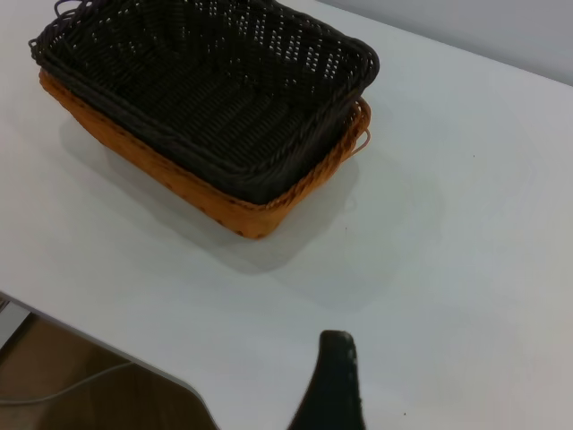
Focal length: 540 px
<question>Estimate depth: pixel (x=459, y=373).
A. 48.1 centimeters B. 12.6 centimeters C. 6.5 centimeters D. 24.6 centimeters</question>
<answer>A</answer>
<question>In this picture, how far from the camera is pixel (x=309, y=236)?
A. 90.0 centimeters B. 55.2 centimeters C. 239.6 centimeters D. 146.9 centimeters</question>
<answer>B</answer>
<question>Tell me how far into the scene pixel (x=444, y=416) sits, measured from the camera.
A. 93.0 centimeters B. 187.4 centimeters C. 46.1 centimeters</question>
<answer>C</answer>
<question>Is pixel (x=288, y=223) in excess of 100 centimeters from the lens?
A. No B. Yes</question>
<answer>A</answer>
